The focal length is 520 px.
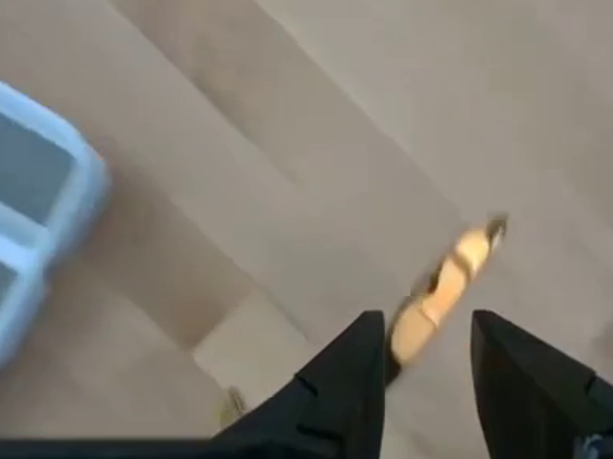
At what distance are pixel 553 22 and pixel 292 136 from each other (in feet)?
0.46

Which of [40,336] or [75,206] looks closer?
[75,206]

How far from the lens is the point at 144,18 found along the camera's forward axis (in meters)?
0.26

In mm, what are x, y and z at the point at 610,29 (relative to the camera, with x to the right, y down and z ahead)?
(151, -100, 242)

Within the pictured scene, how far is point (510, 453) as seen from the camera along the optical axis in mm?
79

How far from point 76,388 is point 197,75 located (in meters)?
0.16

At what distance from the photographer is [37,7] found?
265 millimetres

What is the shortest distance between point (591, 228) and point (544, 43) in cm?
9.5

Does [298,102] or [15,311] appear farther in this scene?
[298,102]

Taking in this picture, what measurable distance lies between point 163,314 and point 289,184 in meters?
0.09

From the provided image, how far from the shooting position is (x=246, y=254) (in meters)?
0.26

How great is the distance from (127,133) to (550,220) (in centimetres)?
20.9

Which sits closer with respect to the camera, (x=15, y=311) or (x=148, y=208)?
(x=15, y=311)

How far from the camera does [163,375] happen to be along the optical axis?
0.852 ft

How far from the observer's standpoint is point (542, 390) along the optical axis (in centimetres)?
6.6

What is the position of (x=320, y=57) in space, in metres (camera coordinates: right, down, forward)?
(0.008, -0.082, 0.254)

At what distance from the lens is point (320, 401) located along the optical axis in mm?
67

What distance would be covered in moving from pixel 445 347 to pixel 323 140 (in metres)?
0.12

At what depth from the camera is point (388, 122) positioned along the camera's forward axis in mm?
251

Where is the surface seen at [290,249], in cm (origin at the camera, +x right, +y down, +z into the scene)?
(-0.7, 1.0, 25.5)

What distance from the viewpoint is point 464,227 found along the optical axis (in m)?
0.25
